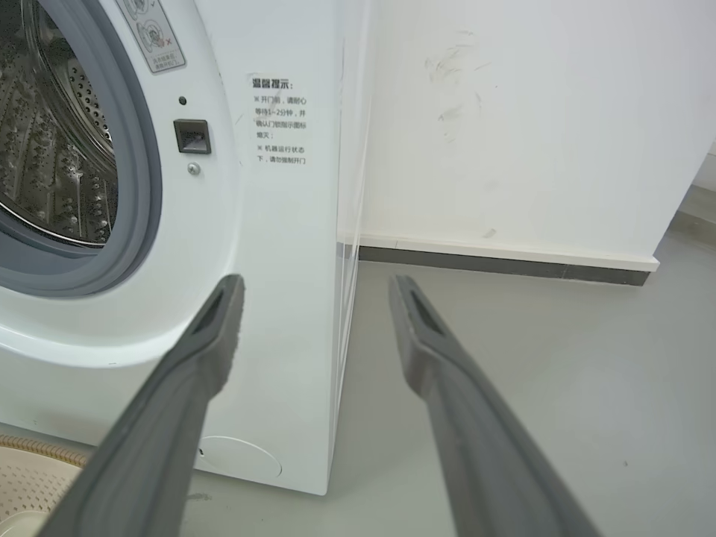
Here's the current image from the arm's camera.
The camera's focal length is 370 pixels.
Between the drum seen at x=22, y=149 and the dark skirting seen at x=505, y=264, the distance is 1.000 m.
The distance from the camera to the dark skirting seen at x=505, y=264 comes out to 0.926 m.
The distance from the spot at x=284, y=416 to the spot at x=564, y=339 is 0.634 m.
